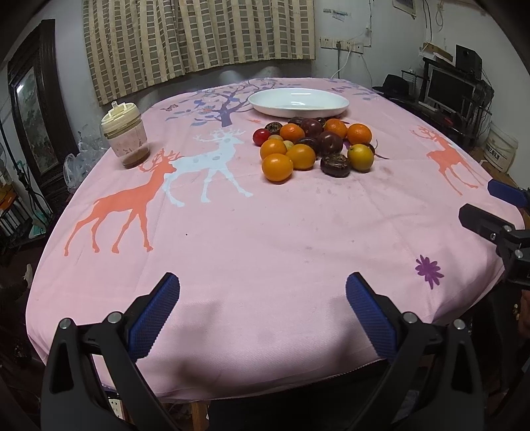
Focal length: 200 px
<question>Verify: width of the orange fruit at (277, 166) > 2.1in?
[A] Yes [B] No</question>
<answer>B</answer>
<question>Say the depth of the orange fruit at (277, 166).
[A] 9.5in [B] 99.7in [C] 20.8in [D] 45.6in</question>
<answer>A</answer>
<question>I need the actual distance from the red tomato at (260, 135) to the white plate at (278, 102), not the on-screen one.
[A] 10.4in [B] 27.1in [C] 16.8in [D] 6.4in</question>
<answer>A</answer>
